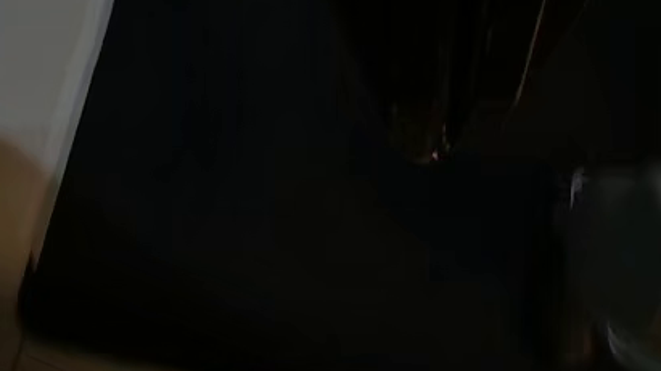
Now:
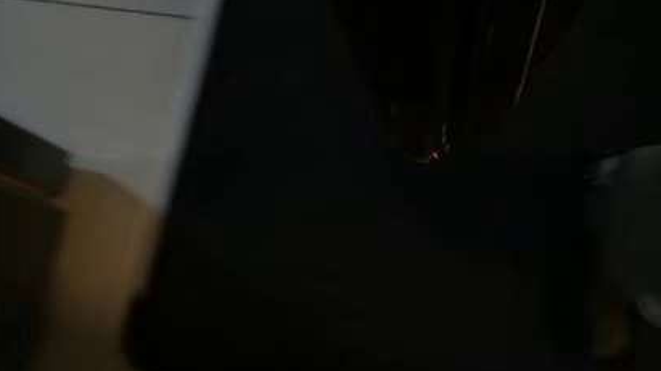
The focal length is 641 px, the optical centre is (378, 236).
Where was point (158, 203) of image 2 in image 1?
[54, 171]
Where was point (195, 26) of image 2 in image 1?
out of view
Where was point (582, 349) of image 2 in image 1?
[473, 321]
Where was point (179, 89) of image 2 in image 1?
[79, 53]
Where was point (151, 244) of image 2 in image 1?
[49, 212]
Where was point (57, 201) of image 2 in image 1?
out of view
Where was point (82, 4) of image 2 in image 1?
out of view
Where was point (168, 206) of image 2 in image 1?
[66, 173]
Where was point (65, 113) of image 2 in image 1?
out of view
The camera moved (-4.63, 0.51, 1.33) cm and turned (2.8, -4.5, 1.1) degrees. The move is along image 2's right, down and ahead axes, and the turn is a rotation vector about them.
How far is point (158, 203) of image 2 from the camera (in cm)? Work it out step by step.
Match in image 1: (54, 171)
Lens distortion: small
Corrected for the turn = (54, 171) rotated by (-2.8, 4.5, -1.1) degrees = (115, 210)
Parallax in x = 115 - 158 = -43 px
Pixels from centre = 115 - 378 = -263 px
Depth = (focal length · move right - pixels from centre · move ahead) / parallax = (641 · (-4.63) - (-263) · 1.33) / (-43) = (-2967.83 - (-349.79)) / (-43) = -2618.04 / (-43) = 60.9 cm
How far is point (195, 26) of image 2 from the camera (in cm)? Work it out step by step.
Match in image 1: out of view, so can't triangulate
Estimated depth ≈ 64.0 cm
